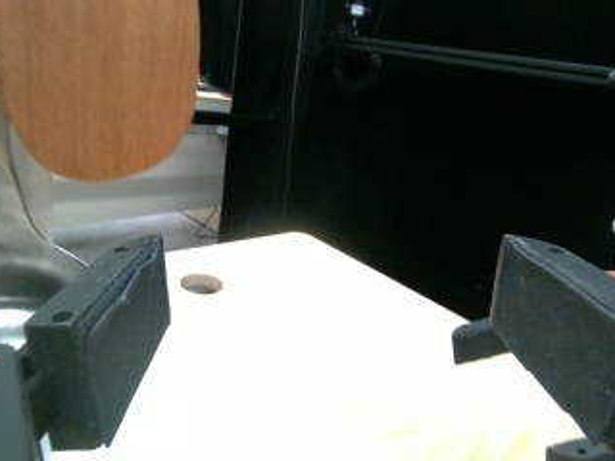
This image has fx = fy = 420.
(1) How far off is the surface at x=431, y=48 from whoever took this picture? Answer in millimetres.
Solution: approx. 1147 mm
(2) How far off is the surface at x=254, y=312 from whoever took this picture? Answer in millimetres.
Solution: approx. 446 mm
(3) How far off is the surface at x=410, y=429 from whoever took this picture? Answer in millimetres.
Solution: approx. 336 mm
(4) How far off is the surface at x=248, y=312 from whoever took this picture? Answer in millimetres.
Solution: approx. 444 mm
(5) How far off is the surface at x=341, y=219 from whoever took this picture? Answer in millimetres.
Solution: approx. 1502 mm
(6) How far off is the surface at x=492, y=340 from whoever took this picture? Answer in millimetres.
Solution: approx. 258 mm
